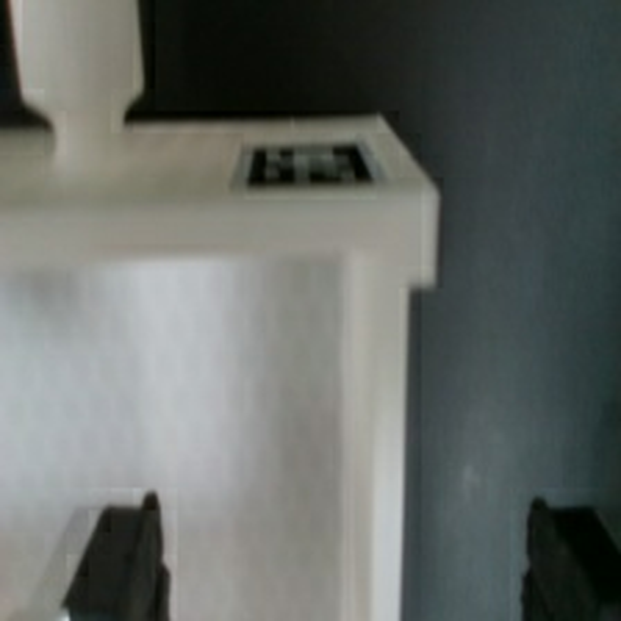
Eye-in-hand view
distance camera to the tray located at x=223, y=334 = 109 mm
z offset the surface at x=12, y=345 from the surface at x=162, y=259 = 45 mm
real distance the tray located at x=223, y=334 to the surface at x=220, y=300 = 5 mm
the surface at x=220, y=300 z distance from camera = 107 mm
